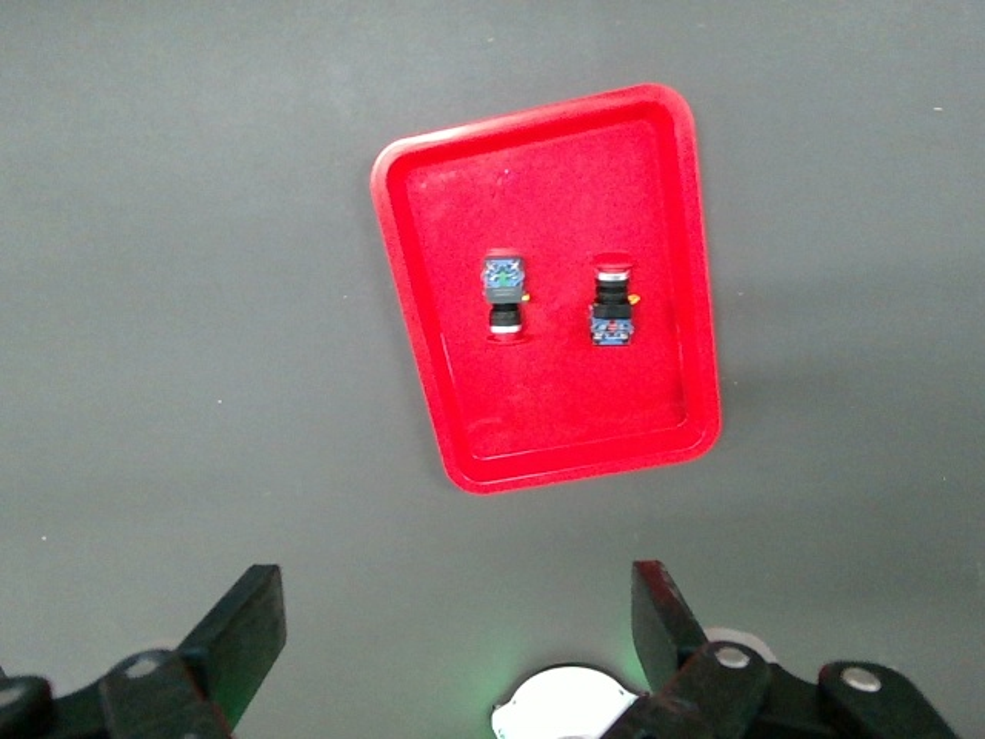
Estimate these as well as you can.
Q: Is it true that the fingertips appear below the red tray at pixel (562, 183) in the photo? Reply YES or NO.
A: YES
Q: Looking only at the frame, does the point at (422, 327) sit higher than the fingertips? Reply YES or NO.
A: YES
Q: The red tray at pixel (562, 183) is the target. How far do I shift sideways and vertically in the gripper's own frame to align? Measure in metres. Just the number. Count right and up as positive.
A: +0.066, +0.197
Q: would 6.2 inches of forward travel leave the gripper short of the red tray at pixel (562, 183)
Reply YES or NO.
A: YES
